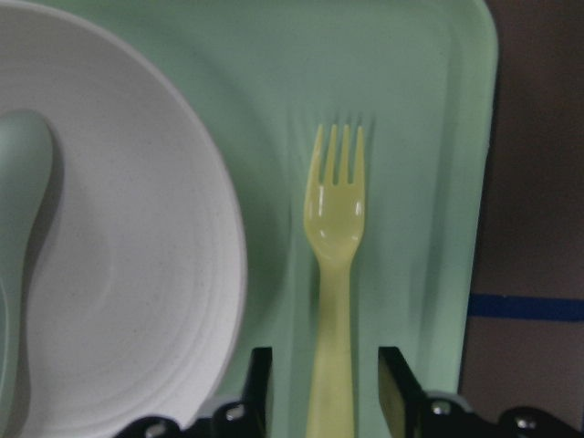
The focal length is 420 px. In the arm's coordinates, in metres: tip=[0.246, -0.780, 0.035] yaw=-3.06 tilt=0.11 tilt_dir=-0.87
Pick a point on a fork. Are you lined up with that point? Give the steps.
Fork: at (334, 237)
Going straight down, the gripper lands at: (325, 353)
Offset right in the picture ≈ 0.004 m
Offset up in the picture ≈ 0.051 m
Picture right, in the arm's axes = (cos(yaw), sin(yaw)) = (cos(-3.06), sin(-3.06)) = (-0.997, -0.082)
Picture up, in the arm's axes = (-sin(yaw), cos(yaw)) = (0.082, -0.997)
Move = offset right * picture right + offset up * picture up = 0.004 * (-0.997, -0.082) + 0.051 * (0.082, -0.997) = (0.000, -0.051) m
Goal = tip + move = (0.246, -0.780) + (0.000, -0.051) = (0.246, -0.831) m
Length of the move = sqrt(0.000^2 + (-0.051)^2) = 0.051 m
Lined up (within 0.02 m)? 0.051 >= 0.02, so no
